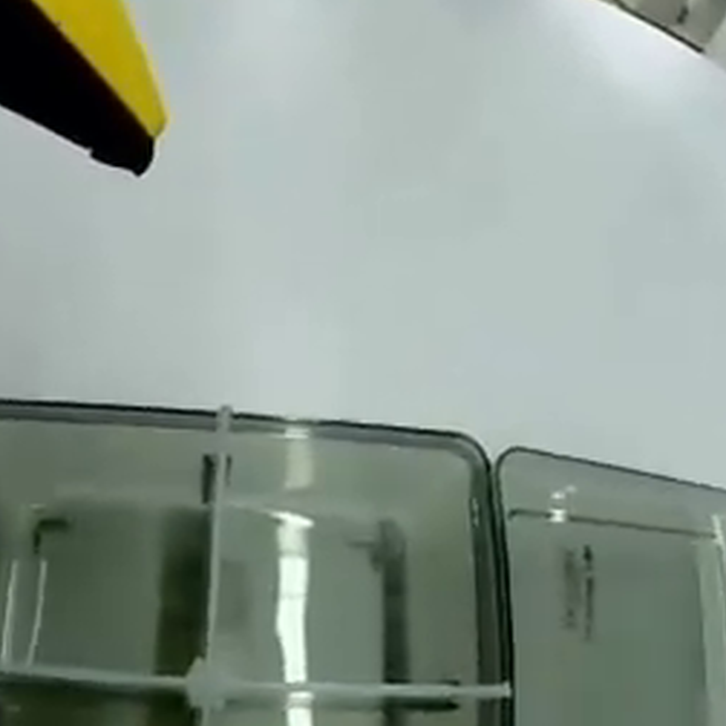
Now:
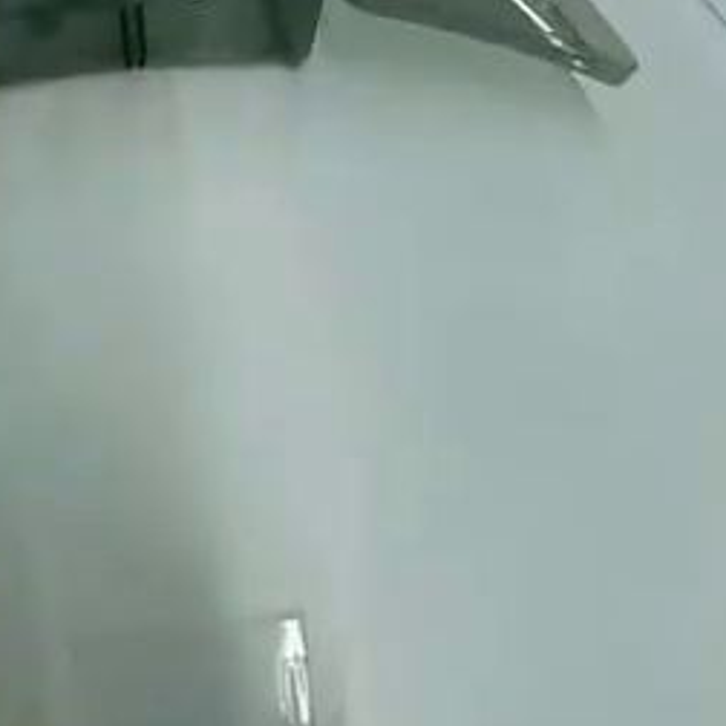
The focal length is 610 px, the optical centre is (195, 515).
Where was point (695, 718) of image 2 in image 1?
out of view
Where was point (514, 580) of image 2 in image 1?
out of view
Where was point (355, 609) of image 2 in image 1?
out of view
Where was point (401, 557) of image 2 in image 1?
out of view
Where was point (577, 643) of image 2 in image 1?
out of view
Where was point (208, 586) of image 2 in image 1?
out of view
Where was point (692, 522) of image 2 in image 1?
out of view
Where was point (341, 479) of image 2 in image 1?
out of view
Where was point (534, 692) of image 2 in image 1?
out of view
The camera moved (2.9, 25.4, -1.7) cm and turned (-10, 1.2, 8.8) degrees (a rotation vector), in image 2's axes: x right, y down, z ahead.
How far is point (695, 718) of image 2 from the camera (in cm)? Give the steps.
Match in image 1: out of view, so can't triangulate
Depth by eye ≈ 12.2 cm
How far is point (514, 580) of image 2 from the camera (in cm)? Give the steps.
Match in image 1: out of view, so can't triangulate
Depth by eye ≈ 12.8 cm
